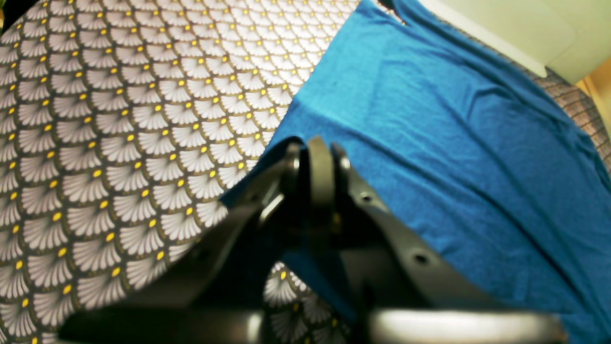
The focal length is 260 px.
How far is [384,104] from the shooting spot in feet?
1.209

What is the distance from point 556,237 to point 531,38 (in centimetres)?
50.8

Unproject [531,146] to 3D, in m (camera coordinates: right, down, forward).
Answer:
(0.383, -0.049, 0.444)

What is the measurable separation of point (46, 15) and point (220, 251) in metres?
0.378

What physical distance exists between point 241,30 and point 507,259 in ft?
1.473

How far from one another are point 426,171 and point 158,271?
308 mm

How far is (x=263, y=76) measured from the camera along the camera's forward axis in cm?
31.9

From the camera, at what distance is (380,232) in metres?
0.073

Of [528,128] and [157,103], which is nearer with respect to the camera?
[157,103]

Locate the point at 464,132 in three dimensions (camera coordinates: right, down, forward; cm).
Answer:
(23.9, -6.6, 40.0)

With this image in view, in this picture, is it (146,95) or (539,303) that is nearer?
(146,95)

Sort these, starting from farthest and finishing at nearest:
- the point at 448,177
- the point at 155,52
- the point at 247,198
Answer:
the point at 448,177, the point at 155,52, the point at 247,198

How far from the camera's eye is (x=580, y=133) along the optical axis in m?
0.520

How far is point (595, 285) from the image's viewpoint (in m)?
0.350

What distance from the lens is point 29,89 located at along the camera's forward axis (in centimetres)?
22.9

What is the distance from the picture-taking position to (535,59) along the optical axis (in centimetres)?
63.8

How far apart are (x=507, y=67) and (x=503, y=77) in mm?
36

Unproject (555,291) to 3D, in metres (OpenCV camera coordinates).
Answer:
(0.310, 0.148, 0.322)

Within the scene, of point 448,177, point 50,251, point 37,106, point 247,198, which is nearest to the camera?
point 247,198

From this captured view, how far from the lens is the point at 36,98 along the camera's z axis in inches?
8.96

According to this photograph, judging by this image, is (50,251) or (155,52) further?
(155,52)

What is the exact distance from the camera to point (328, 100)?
1.088 ft

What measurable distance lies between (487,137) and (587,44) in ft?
1.551
